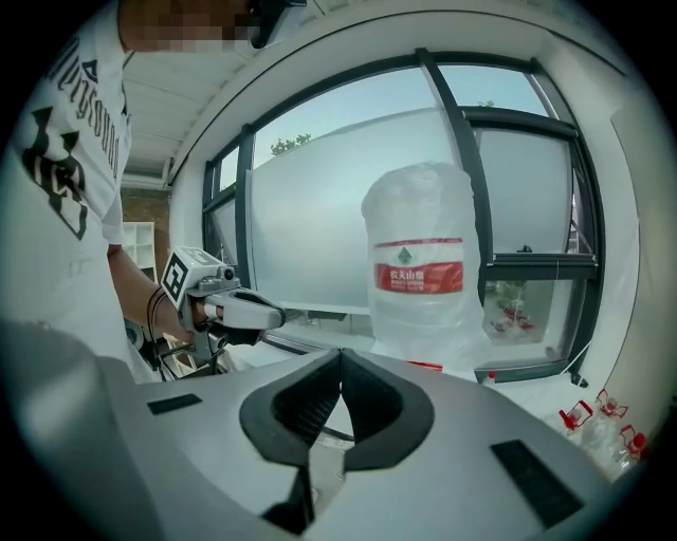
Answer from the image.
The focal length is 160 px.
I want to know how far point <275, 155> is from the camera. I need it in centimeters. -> Around 111.9 centimeters.
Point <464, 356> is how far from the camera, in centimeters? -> Around 25.6 centimeters.
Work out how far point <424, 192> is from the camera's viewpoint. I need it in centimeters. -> Around 25.2 centimeters.
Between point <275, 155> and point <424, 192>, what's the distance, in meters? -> Around 1.388 meters.
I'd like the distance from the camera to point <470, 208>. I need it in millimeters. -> Around 254 millimeters.
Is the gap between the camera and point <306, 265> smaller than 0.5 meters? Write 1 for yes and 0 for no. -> 0
